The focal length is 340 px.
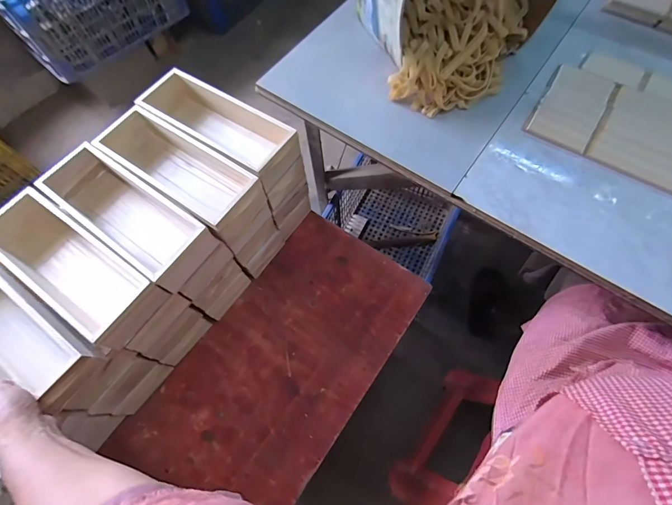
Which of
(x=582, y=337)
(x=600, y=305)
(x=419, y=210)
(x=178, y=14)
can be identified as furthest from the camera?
(x=178, y=14)

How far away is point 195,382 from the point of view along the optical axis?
65.1cm

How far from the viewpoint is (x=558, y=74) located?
0.58 meters

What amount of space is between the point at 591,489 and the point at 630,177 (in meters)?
0.50

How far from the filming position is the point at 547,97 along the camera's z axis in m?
0.56

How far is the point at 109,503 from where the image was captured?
0.25 meters

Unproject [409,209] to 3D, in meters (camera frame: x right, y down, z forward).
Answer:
(0.275, -0.160, 1.290)

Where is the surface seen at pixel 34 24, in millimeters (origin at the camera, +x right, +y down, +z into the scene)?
(-969, -734, 1109)

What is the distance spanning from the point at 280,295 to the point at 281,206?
183 millimetres

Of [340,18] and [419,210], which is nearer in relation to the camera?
[340,18]

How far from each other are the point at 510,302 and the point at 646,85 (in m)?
0.71

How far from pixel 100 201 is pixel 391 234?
0.89m

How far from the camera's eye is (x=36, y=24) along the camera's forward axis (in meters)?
1.11

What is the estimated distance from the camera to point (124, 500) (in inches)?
9.95

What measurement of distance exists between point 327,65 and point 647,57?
1.862 feet

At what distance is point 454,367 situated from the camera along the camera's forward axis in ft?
3.40

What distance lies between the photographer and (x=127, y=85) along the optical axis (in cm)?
158.0

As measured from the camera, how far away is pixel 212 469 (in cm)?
58.6

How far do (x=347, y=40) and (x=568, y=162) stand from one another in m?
0.44

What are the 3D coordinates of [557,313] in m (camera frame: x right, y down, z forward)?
(0.365, 0.100, 0.569)

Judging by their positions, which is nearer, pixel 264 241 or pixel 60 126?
pixel 264 241

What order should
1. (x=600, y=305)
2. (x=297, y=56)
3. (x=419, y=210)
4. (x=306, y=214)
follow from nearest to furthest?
(x=600, y=305) → (x=297, y=56) → (x=306, y=214) → (x=419, y=210)

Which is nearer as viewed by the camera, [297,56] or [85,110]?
[297,56]
